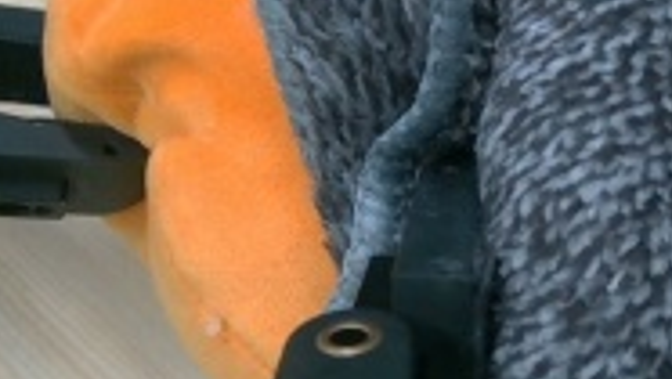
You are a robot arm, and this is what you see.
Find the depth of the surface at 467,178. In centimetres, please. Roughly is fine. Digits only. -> 9
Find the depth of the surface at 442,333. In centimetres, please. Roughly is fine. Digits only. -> 7
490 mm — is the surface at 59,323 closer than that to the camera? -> yes
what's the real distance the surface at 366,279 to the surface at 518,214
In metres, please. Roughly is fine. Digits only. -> 0.02
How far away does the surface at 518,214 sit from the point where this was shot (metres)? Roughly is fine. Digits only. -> 0.07
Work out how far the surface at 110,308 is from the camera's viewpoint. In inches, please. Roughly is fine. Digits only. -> 9
